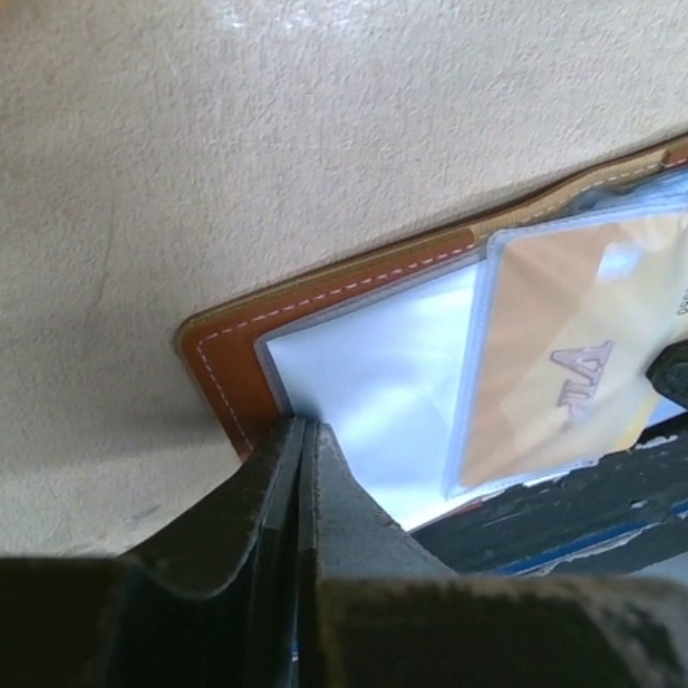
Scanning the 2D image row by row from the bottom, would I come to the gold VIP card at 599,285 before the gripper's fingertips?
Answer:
No.
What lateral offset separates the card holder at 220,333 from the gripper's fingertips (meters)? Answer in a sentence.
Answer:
The arm's lateral step to align the jaws with the card holder at 220,333 is 0.013 m to the left.
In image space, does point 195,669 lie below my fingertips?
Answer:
Yes.
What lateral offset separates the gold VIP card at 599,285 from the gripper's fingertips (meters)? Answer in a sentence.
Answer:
The arm's lateral step to align the jaws with the gold VIP card at 599,285 is 0.063 m to the right.
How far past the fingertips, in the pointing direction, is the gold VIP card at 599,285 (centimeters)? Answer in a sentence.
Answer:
The remaining forward travel before the fingers are even with the gold VIP card at 599,285 is 1.9 cm.
